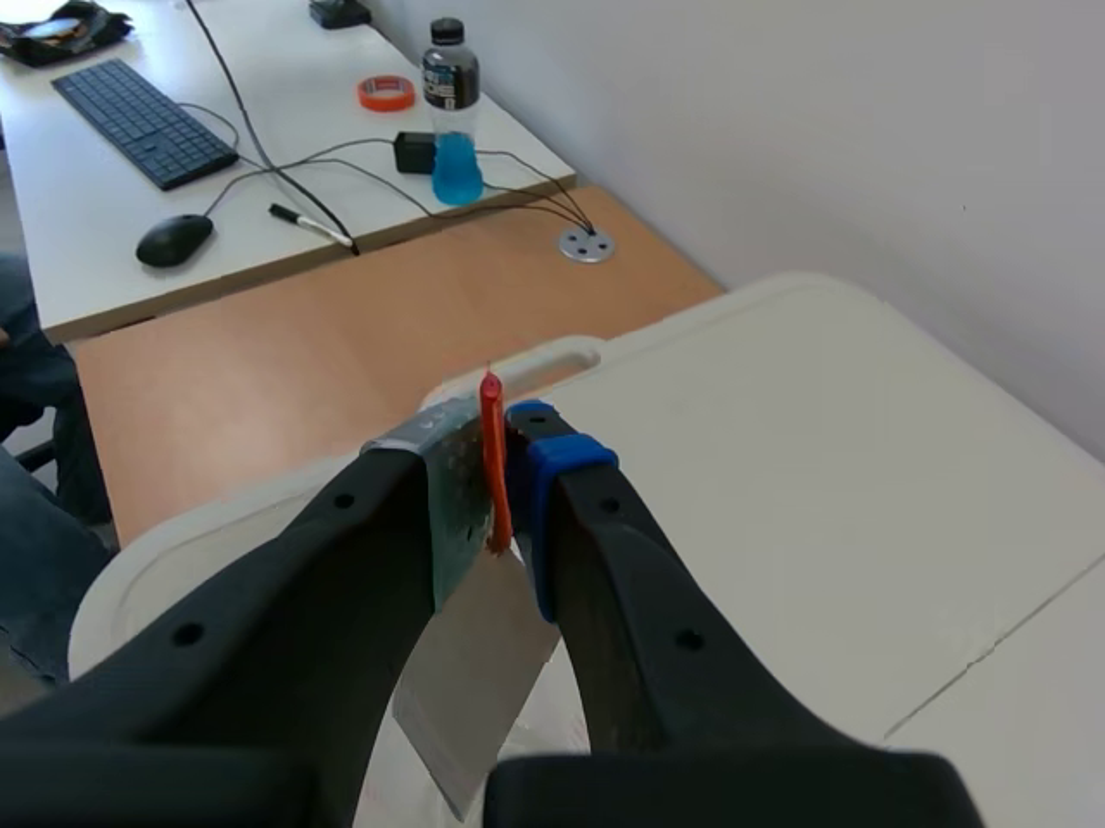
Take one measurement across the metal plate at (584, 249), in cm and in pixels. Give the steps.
Actual size ≈ 7.0 cm
Edge pixels: (560, 245), (613, 245)
Size in pixels = 613 − 560 = 53 px
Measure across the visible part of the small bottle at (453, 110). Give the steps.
Actual size ≈ 5.3 cm
Edge pixels: (433, 111), (476, 110)
Size in pixels = √((476 − 433)² + (111 − 110)²) = 43 px
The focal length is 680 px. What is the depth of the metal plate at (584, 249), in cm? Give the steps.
Distance = focal length × actual size ÷ size in pixels = 680 × 7.0 ÷ 53 = 89.8 cm
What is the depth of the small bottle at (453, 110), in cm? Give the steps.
Distance = focal length × actual size ÷ size in pixels = 680 × 5.3 ÷ 43 = 83.8 cm
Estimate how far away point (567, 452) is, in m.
0.10
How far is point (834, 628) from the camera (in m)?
0.34
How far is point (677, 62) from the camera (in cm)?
76.3
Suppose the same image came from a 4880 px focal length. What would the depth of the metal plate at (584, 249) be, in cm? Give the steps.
Distance = focal length × actual size ÷ size in pixels = 4880 × 7.0 ÷ 53 = 644.5 cm
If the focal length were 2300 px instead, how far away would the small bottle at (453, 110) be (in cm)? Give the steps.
Distance = focal length × actual size ÷ size in pixels = 2300 × 5.3 ÷ 43 = 283.5 cm
